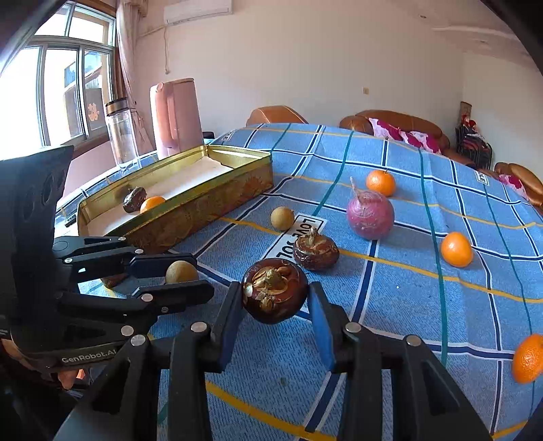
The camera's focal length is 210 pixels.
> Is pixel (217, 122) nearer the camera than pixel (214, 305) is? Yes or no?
No.
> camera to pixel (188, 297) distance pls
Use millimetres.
122
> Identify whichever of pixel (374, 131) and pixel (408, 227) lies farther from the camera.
pixel (374, 131)
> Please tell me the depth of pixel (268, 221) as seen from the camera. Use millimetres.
244
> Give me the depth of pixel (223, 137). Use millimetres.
509
